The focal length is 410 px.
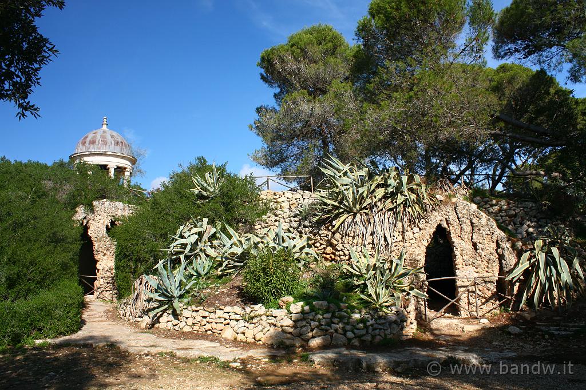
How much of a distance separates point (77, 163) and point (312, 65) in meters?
12.0

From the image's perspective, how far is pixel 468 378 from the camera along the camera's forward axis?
22.2 feet

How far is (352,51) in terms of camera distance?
2166 centimetres

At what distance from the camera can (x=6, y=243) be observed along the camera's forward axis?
10016 millimetres

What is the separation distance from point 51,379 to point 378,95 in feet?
40.2

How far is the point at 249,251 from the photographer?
1104 centimetres

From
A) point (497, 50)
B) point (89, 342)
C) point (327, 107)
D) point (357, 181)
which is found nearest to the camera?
point (89, 342)

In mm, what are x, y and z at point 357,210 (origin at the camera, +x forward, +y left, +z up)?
(11383, -1786, -433)

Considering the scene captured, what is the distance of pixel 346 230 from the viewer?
11.5 metres

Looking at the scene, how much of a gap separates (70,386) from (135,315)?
5.04m

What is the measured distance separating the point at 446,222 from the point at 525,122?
19.1ft

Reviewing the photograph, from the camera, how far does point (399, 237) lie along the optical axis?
36.6ft

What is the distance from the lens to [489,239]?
1139 cm

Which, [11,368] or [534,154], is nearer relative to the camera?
[11,368]

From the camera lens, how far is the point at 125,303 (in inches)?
476

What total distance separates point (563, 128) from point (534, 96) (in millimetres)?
1970

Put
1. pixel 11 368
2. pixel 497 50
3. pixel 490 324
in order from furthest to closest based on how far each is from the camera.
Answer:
pixel 497 50, pixel 490 324, pixel 11 368

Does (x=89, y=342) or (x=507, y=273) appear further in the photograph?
(x=507, y=273)

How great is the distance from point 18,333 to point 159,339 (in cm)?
272

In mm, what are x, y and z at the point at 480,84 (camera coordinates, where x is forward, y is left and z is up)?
(12867, -5825, 3424)

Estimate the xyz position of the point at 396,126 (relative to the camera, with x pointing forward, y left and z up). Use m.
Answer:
(12.77, -3.19, 2.11)

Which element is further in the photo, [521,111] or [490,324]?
[521,111]

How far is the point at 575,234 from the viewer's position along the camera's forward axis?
473 inches
